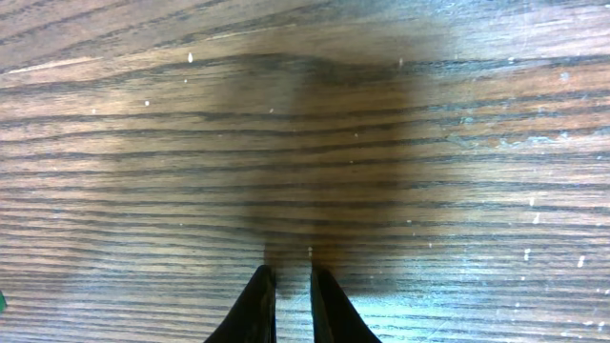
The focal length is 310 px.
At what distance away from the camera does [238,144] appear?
8.8 cm

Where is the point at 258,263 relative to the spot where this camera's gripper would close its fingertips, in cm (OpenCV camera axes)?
(-1.4, -0.5, 0.5)

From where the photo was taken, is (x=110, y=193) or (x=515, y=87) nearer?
(x=515, y=87)

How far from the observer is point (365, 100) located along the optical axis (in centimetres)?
7.9

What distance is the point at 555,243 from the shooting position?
81mm

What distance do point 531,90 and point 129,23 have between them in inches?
4.10

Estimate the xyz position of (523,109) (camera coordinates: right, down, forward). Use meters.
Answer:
(0.053, -0.015, 0.073)

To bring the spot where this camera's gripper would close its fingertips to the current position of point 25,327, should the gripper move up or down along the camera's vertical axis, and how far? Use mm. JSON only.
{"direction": "down", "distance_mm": 32}

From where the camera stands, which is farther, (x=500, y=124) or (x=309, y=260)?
(x=309, y=260)

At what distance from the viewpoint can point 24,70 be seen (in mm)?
94

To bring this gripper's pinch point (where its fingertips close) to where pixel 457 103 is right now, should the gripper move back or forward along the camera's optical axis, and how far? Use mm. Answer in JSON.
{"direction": "back", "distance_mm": 20}

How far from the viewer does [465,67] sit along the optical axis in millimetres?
73

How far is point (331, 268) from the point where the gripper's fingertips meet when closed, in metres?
0.010

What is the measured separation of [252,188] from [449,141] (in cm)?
5.5

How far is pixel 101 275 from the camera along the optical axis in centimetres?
11.4

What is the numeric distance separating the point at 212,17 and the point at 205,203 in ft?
0.174

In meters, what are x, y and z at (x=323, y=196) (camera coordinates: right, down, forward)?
(0.006, 0.008, 0.089)

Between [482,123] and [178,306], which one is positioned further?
[178,306]

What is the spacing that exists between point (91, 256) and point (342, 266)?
0.091 m

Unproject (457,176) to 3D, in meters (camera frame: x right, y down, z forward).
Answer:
(0.041, 0.002, 0.080)

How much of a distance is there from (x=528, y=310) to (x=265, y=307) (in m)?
0.076

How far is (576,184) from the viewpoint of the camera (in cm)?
7.6

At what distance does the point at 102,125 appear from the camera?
0.312 feet

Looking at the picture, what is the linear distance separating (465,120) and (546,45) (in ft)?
0.074

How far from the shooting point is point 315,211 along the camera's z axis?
90 mm
